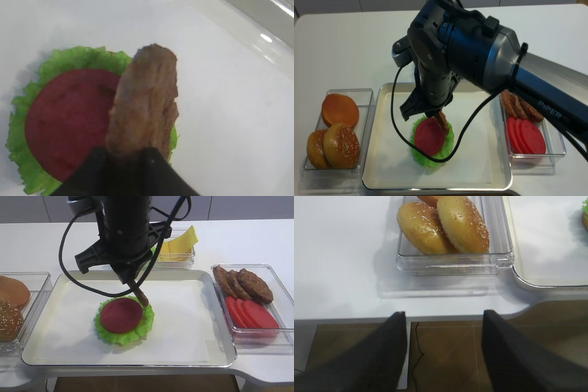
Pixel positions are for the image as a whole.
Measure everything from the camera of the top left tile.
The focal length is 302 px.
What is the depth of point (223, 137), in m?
0.249
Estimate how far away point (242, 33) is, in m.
0.245
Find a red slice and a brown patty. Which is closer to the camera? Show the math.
Red slice: at (69, 125), depth ≈ 21.1 cm
Brown patty: at (143, 118), depth ≈ 11.5 cm
Compare the depths: 11.5 < 21.1
Answer: brown patty
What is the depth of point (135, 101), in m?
0.114
